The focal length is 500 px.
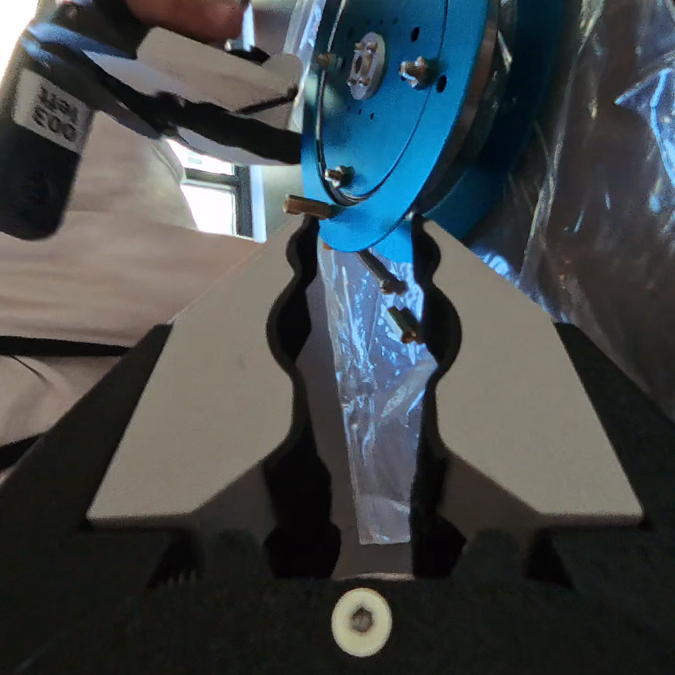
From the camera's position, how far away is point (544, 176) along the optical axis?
117 mm

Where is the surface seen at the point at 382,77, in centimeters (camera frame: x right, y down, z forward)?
(1.3, -7.8, 14.1)

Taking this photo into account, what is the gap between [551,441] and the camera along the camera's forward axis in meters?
0.073

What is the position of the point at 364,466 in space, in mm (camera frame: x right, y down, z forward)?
(11, 48, 202)

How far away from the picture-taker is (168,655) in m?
0.053

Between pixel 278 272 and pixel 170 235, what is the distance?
331 millimetres

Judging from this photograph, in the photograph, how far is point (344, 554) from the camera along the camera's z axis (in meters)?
0.218

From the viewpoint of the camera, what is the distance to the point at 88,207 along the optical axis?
39.4cm

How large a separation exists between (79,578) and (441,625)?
1.59 inches

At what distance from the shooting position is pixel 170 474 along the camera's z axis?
0.072m

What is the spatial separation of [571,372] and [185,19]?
0.653 feet

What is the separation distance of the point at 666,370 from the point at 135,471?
91 mm

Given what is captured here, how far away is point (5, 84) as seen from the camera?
0.253 meters

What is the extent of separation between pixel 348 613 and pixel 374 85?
13.7cm

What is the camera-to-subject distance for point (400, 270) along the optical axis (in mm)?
184

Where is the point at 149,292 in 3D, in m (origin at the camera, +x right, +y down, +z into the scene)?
(-0.140, -0.037, 0.389)

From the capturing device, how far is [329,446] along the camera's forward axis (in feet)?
0.774
